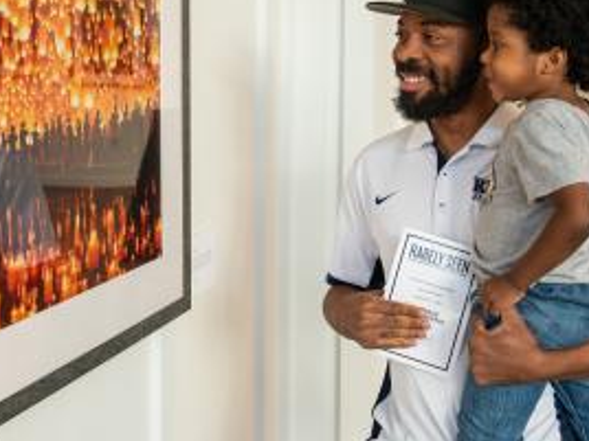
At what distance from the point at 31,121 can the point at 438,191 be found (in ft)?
2.79

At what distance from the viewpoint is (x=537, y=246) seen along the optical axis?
74.6 inches

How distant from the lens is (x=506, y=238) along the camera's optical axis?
6.36 feet

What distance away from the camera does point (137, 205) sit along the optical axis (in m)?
1.86

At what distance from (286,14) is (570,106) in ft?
3.56

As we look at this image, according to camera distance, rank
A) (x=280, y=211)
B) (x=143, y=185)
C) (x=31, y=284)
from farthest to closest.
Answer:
1. (x=280, y=211)
2. (x=143, y=185)
3. (x=31, y=284)

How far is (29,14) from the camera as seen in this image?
1474 millimetres

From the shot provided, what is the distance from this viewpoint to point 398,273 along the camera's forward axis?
203cm

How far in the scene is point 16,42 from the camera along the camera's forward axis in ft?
4.75

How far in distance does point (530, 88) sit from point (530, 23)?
12 centimetres

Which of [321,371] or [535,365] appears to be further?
[321,371]

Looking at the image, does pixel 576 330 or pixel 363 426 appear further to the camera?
pixel 363 426

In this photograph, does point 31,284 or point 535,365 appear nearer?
point 31,284

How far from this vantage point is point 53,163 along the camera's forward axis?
156cm

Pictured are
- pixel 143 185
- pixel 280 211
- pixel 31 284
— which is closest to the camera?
pixel 31 284

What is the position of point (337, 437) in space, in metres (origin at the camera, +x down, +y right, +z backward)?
(0.57, 0.11, -3.02)

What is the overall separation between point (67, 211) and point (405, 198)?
0.72 metres

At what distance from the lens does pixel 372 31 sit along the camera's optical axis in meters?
2.86

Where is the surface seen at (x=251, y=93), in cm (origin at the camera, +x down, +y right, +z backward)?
(-29, -10, -255)

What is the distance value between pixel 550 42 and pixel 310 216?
43.3 inches

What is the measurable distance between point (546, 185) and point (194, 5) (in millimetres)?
760

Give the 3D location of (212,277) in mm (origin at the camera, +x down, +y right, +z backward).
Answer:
(118, -173, -2365)

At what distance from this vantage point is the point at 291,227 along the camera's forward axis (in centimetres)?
291
